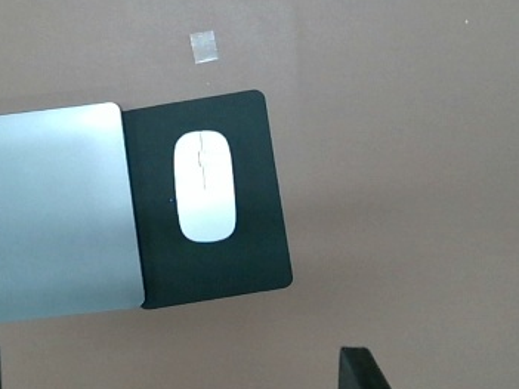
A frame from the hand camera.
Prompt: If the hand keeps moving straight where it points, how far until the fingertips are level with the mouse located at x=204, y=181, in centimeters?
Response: 42.0

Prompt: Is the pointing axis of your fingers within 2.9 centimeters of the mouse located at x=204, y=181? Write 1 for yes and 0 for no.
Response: 1

